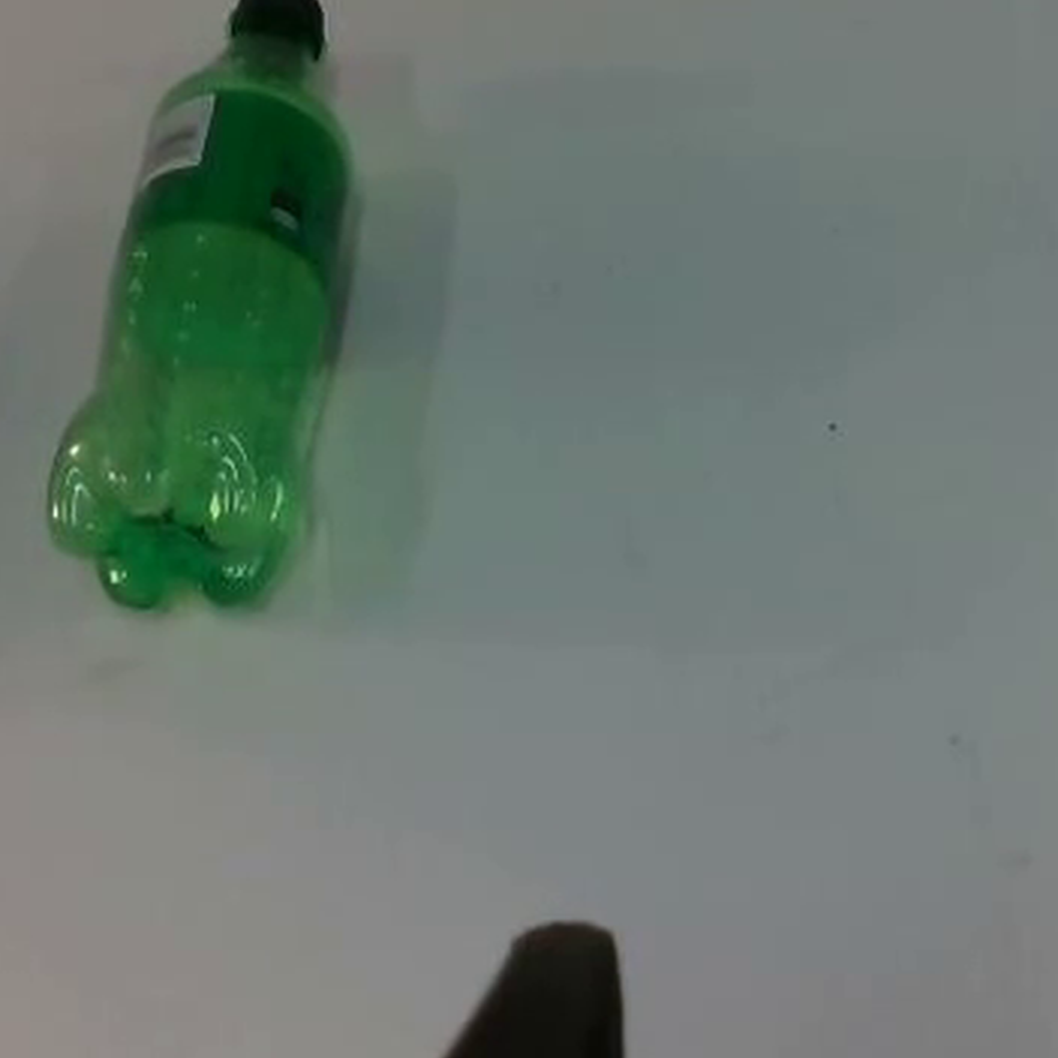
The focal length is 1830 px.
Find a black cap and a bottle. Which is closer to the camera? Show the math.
Black cap: pixel (272, 10), depth ≈ 59.9 cm
Bottle: pixel (178, 479), depth ≈ 46.7 cm
Depths: 46.7 < 59.9
Closer to the camera: bottle
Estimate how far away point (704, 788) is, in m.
0.453
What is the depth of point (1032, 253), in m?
0.573
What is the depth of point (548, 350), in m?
0.554
